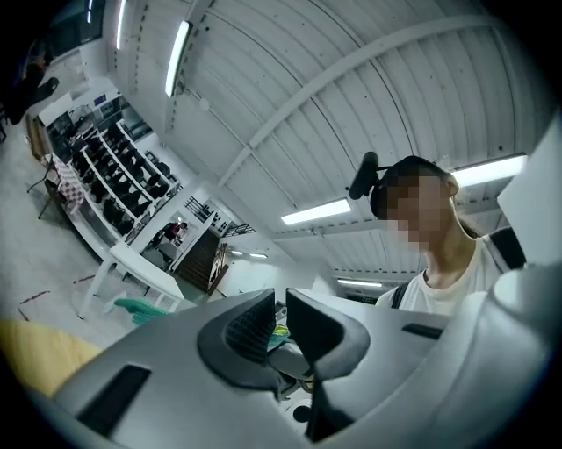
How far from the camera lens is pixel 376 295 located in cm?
374.7

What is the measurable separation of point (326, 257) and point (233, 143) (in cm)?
360.3

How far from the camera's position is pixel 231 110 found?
1555 millimetres

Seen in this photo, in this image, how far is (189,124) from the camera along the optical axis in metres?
2.038

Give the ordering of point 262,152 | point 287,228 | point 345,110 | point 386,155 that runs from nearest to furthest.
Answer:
point 345,110 → point 386,155 → point 262,152 → point 287,228

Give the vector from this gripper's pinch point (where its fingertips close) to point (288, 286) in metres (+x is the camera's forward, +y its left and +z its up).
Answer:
(3.884, -0.264, -1.910)

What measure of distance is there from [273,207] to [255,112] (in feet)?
6.364

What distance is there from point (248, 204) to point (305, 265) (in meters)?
2.535

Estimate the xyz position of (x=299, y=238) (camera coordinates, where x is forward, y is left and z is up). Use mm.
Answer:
(3182, -462, -346)

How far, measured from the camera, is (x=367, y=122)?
3.481 feet

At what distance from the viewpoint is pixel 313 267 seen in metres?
3.879

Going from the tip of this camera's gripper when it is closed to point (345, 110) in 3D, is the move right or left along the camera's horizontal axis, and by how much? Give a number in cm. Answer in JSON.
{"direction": "right", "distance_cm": 69.2}

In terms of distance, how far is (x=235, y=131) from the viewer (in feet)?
6.041

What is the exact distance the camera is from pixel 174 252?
2507 millimetres

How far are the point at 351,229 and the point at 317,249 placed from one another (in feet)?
4.762

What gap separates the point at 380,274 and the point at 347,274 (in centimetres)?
99.6

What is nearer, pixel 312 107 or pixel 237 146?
pixel 312 107

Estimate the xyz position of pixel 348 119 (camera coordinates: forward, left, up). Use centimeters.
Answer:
(113.8, -74.8, 115.5)

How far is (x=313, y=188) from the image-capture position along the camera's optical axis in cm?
213.3

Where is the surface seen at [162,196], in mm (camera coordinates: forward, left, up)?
(1852, 2059, 489)

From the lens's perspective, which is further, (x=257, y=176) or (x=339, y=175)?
(x=257, y=176)

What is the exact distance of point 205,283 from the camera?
469.2cm

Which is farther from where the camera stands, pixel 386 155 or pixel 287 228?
pixel 287 228

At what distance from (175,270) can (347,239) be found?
5224 mm

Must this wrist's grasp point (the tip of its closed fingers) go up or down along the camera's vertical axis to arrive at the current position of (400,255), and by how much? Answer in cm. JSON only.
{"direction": "down", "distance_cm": 60.5}

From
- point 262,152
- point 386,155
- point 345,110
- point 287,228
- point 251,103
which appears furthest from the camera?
point 287,228

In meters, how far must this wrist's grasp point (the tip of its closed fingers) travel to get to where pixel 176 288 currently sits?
1.747
